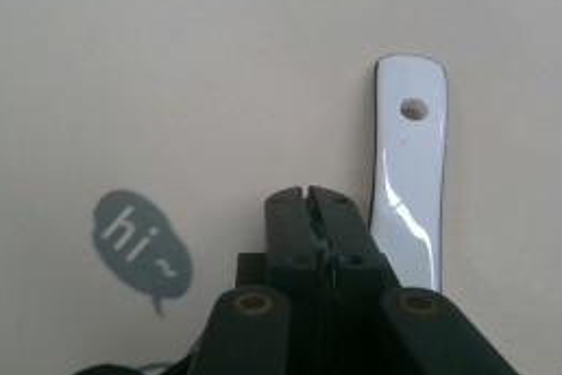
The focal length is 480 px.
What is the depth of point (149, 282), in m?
0.12
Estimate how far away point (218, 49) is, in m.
0.13
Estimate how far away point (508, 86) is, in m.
0.12
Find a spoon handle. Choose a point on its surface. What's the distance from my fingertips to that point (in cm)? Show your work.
Where the fingertips would meet: at (302, 227), depth ≈ 11.2 cm
Spoon handle: at (412, 171), depth ≈ 11.8 cm
Forward = object depth − fingertip depth = 11.8 − 11.2 = 0.6 cm
Right of the fingertips ≈ 2.8 cm
Down from the fingertips ≈ -1.4 cm
Total distance = √(forward² + right² + down²) = √(0.6² + 2.8² + (-1.4)²) = 3.2 cm
